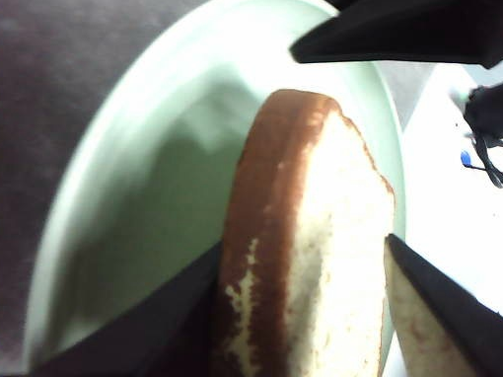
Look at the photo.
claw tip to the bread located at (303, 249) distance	3cm
